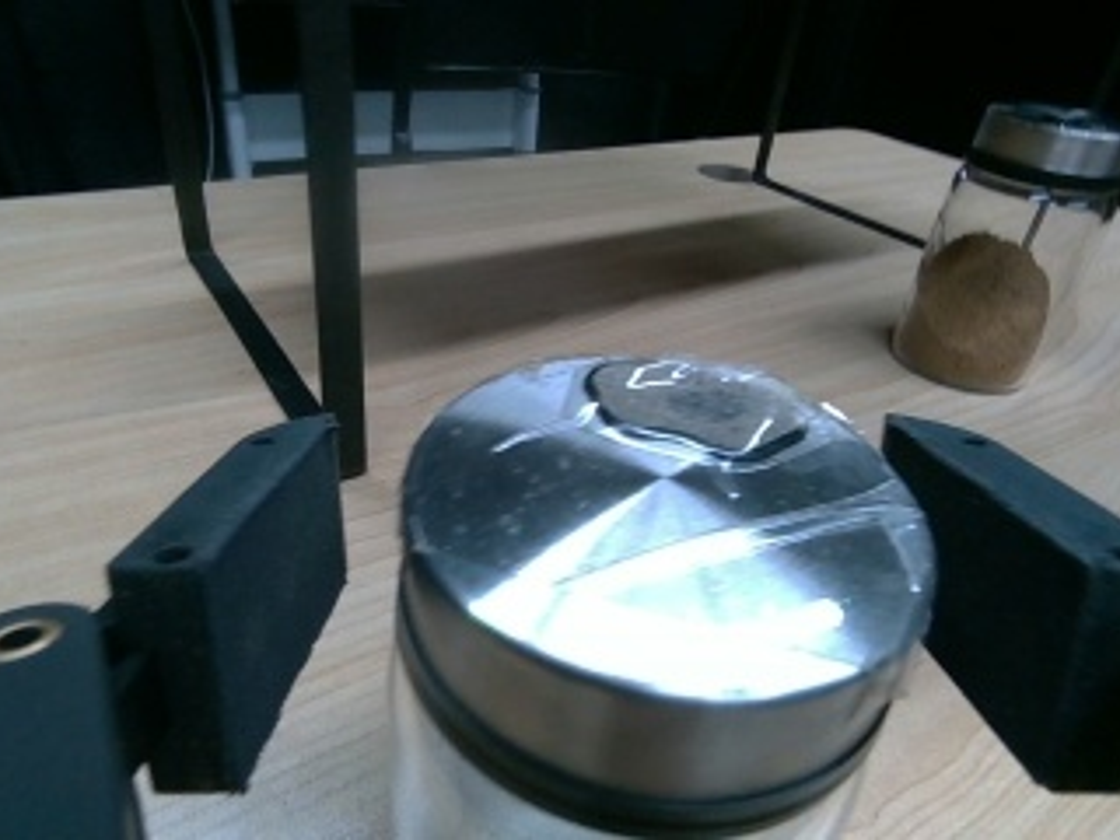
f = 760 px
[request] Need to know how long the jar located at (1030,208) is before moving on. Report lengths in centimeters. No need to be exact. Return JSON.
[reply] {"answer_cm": 9}
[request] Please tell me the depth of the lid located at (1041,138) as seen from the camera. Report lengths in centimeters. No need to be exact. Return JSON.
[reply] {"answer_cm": 24}
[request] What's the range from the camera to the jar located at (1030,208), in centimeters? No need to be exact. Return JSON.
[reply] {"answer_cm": 25}
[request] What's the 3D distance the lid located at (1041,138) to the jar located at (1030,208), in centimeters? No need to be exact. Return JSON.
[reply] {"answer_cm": 2}
